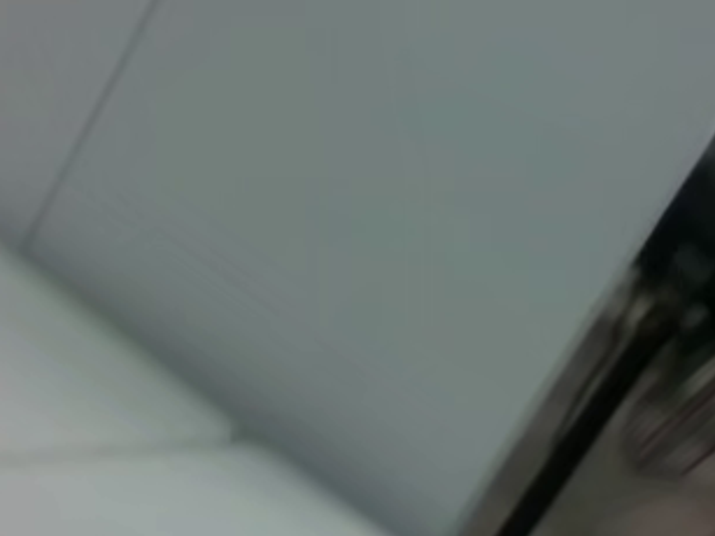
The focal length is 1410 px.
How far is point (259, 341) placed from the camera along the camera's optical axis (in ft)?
3.107

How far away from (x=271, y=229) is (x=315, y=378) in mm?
104

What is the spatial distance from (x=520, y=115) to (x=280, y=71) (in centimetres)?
16.6

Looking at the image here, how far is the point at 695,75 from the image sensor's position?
84.6 centimetres

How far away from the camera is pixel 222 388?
0.957 metres

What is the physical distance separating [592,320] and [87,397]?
1.016 feet

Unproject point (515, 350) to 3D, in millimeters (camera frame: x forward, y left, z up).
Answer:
(885, -98, -51)

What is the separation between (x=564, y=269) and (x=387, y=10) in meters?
0.201

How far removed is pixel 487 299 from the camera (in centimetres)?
89.0

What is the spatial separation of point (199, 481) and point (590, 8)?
368 mm

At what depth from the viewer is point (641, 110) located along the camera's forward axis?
85.7cm

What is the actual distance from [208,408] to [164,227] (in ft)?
0.504

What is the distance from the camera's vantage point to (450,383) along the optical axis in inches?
35.40

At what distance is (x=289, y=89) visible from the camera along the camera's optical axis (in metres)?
0.937

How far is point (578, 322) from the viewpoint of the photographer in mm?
872

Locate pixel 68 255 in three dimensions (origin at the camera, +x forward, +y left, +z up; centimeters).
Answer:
(100.0, 20.5, 0.9)

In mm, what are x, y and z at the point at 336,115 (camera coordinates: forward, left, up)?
(925, 14, 100)

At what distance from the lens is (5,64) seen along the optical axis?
101.7cm
